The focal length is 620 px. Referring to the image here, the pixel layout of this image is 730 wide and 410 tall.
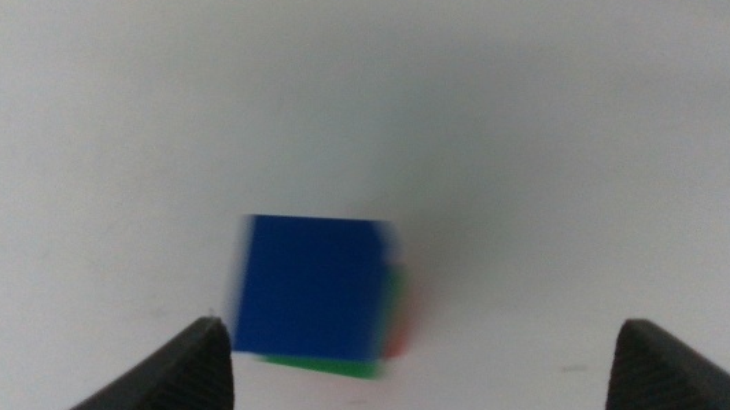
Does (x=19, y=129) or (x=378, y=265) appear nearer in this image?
(x=378, y=265)

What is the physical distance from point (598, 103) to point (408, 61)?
122 millimetres

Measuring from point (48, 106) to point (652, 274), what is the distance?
389 millimetres

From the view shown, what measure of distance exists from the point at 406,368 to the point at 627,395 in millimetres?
246

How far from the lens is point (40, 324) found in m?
0.370

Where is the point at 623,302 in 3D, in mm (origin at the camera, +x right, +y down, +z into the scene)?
(146, 55, 349)

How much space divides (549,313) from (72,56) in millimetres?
346

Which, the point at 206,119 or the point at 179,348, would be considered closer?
the point at 179,348

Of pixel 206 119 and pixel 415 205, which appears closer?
pixel 415 205

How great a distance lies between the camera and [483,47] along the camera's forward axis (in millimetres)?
398

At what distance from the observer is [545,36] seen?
396mm

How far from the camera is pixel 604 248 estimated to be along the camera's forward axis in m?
0.358

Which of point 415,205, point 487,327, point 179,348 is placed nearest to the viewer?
point 179,348

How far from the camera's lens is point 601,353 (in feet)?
1.126

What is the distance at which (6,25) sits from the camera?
16.86 inches

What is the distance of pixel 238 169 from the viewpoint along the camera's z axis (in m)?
0.388

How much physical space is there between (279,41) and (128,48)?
0.331ft

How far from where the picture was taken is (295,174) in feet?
1.264

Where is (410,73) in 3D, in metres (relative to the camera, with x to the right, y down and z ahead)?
(0.030, -0.085, 0.398)

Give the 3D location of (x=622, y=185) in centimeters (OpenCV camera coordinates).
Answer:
(15.3, -1.1, 36.7)

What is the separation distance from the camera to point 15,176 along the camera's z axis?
1.306 feet

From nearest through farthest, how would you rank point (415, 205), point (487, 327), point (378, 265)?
1. point (378, 265)
2. point (487, 327)
3. point (415, 205)

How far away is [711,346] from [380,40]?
267 millimetres
